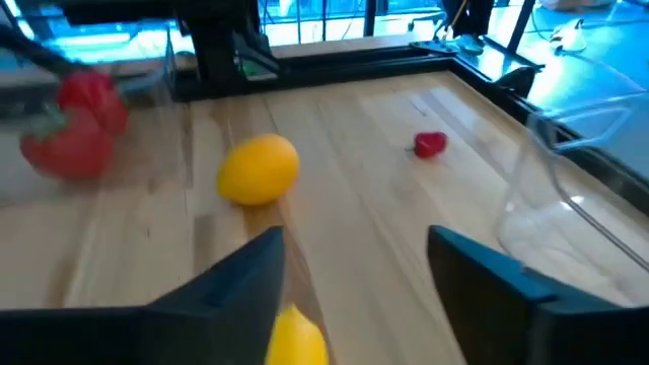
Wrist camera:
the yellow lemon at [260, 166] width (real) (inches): 3.1
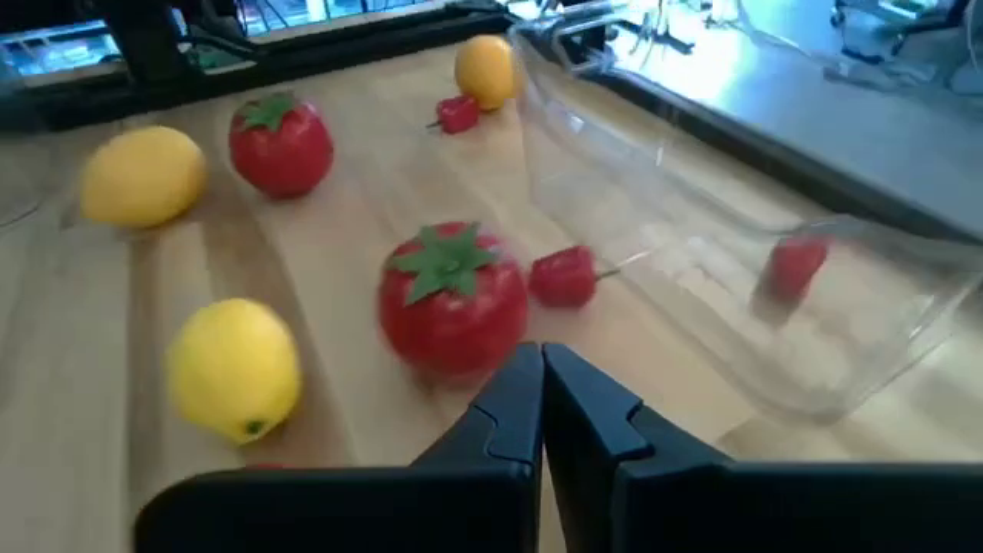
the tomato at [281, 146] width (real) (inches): 2.5
